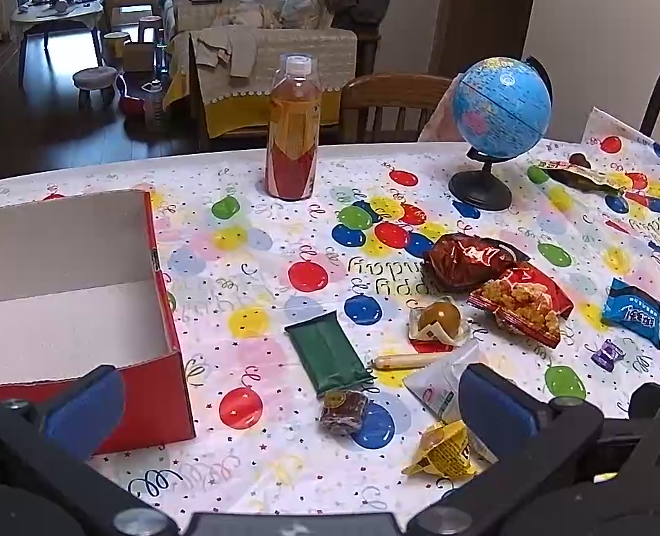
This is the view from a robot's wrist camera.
Question: Give me the depth of the surface at (405, 228).
Answer: I'd estimate 2.1 feet.

Question: Give the depth of the surface at (144, 126) relative to the camera.
Answer: It's roughly 8.2 feet from the lens.

Question: I need to know: is the surface at (250, 92) over 3 feet from the camera? Yes or no?
Answer: Yes

Question: Can you tell if the surface at (300, 150) is closer to the camera than the surface at (115, 12)? Yes or no?
Answer: Yes

Question: How far is the surface at (325, 8) from where the picture was taken?
Answer: 6.8 feet or so.

Question: does the surface at (120, 56) exceed 6.7 feet in distance from the camera
Yes or no?
Answer: Yes

